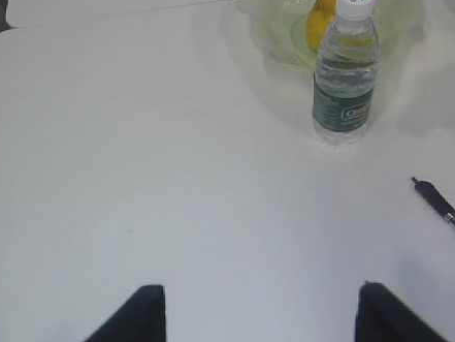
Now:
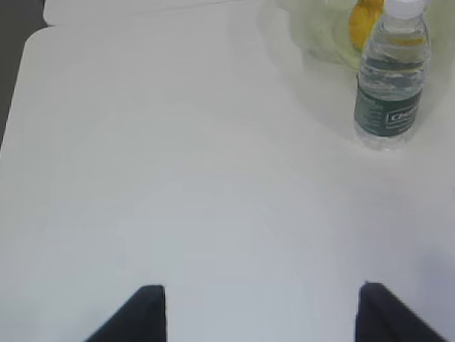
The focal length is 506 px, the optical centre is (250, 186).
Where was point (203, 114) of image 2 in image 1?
[168, 113]
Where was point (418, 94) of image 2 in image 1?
[370, 91]
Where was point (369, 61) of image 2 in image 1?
[325, 61]
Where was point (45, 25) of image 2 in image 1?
[8, 27]
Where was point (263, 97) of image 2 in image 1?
[226, 97]
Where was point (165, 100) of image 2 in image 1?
[130, 100]
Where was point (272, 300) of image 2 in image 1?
[238, 288]
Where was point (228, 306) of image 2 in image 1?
[196, 296]
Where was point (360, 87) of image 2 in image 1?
[317, 85]
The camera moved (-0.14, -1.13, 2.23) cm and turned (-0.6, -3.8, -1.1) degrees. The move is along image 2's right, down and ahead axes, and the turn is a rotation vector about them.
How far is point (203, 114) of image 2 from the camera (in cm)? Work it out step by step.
In image 1: (168, 113)
Lens distortion: small
Without the rotation = (168, 113) rotated by (0.6, 3.8, 1.1) degrees = (203, 107)
Disparity in y = 107 - 114 = -7 px, too small to triangulate
Depth ~ 58.1 cm
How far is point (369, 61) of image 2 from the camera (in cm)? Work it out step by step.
In image 1: (325, 61)
Lens distortion: small
Without the rotation = (325, 61) rotated by (0.6, 3.8, 1.1) degrees = (362, 56)
Disparity in x = 362 - 369 = -7 px, too small to triangulate
Depth ~ 44.0 cm
